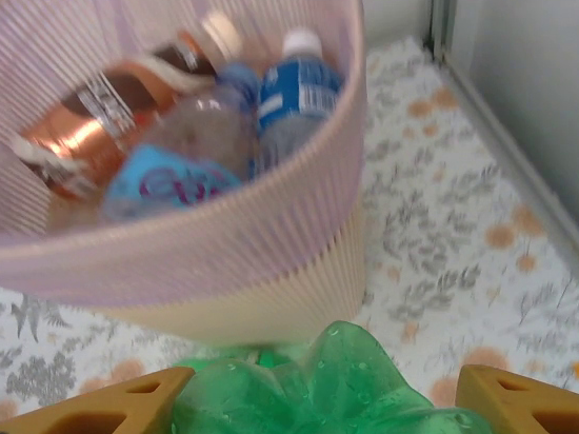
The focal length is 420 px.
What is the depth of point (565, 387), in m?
0.368
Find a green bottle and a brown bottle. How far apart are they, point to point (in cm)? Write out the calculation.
Green bottle: at (330, 420), depth ≈ 6.9 cm
Brown bottle: at (77, 146), depth ≈ 26.0 cm
Difference across the image ≈ 18.0 cm
Depth difference = 26.0 - 6.9 = 19.1 cm
Straight-line distance = √(difference across the image² + depth difference²) = √(18.0² + 19.1²) = 26.2 cm
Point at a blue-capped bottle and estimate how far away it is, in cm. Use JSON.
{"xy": [196, 155], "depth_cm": 24.3}
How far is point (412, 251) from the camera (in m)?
0.449
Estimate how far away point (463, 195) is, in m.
0.469
